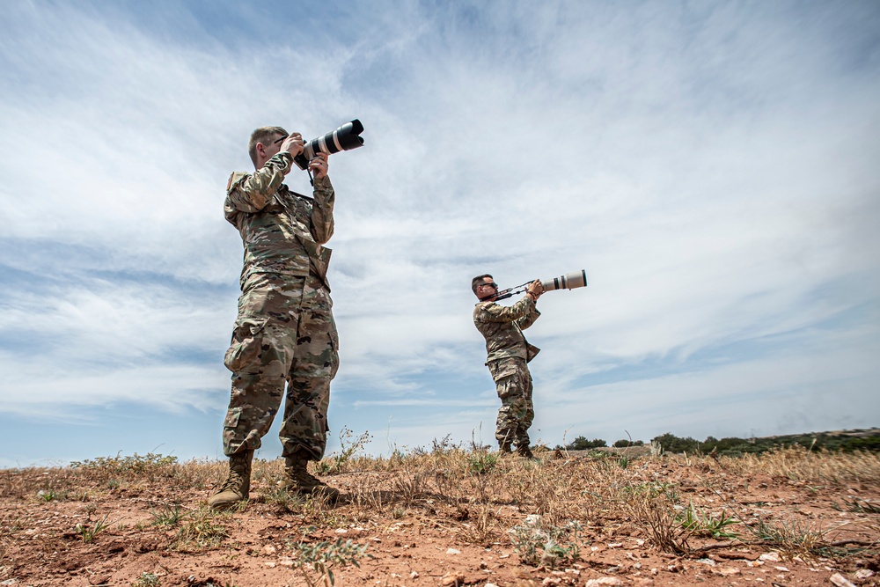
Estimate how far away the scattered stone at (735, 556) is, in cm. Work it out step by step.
Edge pixels: (716, 554), (758, 556)
Physical size: about 18.8 cm
Apparent size = sqrt((758 - 716)^2 + (556 - 554)^2) = 42 px
Focal length: about 490 px
Depth = focal length * physical size / apparent size = 490 * 18.8 / 42 = 219.3 cm
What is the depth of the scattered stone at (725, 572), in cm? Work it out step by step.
Edge pixels: (712, 572), (740, 571)
Physical size: about 11.8 cm
Apparent size = sqrt((740 - 712)^2 + (572 - 571)^2) = 28 px
Depth = focal length * physical size / apparent size = 490 * 11.8 / 28 = 206.5 cm
